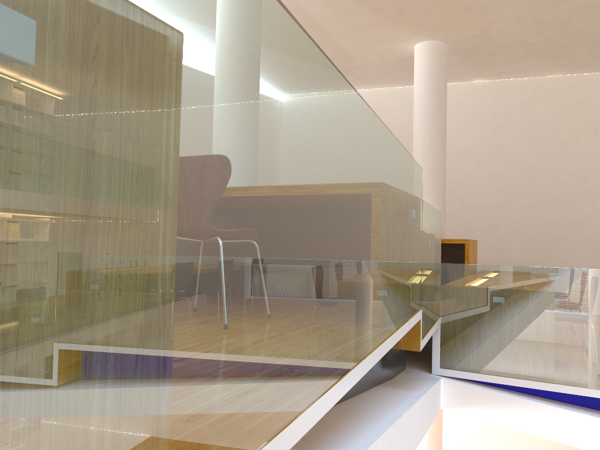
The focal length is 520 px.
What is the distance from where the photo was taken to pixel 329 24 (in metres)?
6.39

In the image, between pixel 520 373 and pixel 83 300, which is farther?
pixel 520 373

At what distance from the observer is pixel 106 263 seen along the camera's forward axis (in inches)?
20.0

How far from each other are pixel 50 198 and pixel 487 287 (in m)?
3.61

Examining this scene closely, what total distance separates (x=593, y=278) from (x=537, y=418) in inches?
39.1

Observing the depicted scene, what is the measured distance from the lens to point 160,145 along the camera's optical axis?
1.92ft

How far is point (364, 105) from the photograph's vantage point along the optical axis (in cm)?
153

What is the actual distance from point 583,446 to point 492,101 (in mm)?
5847

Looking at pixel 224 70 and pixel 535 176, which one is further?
pixel 535 176

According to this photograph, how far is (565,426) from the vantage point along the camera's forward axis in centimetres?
336

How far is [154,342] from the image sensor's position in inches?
22.9

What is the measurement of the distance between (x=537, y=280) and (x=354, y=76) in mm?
5467

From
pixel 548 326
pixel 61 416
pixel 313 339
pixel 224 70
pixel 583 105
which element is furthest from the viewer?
pixel 583 105

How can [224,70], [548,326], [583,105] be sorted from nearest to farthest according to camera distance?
[224,70] → [548,326] → [583,105]

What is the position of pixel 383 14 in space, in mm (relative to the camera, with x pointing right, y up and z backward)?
(969, 2446, -6033)

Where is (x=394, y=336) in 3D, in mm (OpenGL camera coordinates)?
(365, -431, -2016)

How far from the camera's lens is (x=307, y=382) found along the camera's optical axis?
42.1 inches

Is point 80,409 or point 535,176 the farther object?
point 535,176

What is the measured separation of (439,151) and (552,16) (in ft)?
6.37

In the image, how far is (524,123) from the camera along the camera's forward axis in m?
7.79

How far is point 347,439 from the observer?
5.02 ft

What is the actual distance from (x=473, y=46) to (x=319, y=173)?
651 cm

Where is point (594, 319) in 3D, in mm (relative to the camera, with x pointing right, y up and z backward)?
(1898, -606, -3350)
